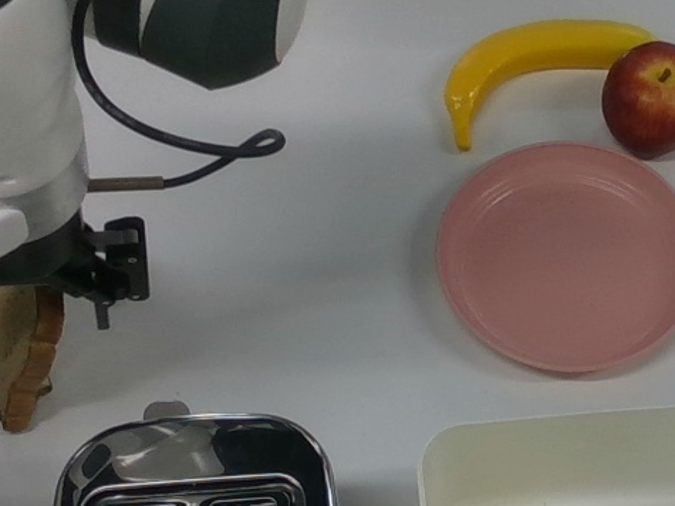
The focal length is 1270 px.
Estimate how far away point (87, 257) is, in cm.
74.1
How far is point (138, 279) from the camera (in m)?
0.772
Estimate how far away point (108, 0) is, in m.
0.588
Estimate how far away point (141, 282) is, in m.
0.777
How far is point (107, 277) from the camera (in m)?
0.791
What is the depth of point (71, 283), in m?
0.753
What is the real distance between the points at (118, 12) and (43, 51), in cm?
6.4
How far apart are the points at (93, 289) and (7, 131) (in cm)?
21.7
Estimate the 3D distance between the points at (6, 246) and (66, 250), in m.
0.062
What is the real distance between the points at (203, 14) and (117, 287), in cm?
25.1
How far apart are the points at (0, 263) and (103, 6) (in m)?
0.165
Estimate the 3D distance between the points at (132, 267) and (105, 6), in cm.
20.1
